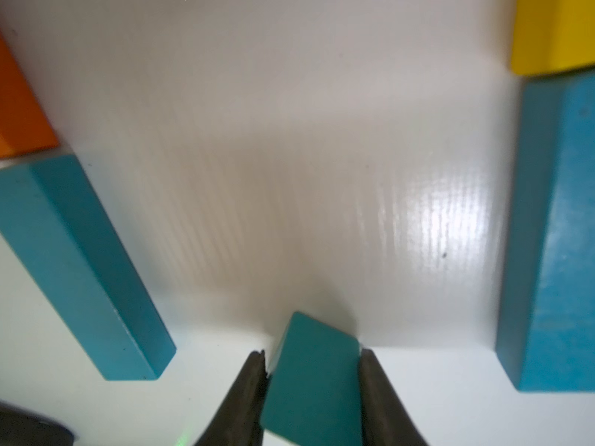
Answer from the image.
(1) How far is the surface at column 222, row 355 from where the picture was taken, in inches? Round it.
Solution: 5 inches
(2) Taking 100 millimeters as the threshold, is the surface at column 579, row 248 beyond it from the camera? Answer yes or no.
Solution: no
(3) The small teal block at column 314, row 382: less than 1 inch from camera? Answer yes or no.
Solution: no
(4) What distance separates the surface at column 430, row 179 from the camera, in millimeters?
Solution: 72 millimeters
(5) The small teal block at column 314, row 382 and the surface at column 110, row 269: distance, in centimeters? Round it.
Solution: 8 centimeters
